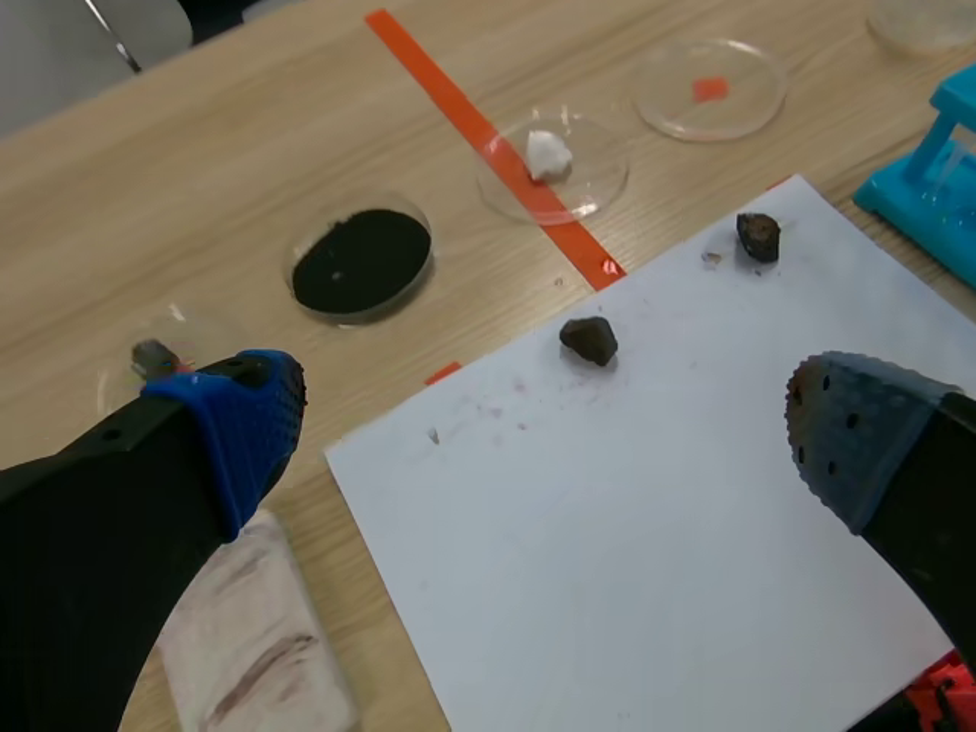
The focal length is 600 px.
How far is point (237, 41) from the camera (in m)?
0.478
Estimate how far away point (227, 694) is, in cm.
23.5
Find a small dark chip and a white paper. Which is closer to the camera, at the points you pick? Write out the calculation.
Small dark chip: at (587, 336), depth ≈ 29.0 cm
White paper: at (607, 552), depth ≈ 25.6 cm
Comparison: 25.6 < 29.0
Answer: white paper
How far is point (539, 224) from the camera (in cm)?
34.7
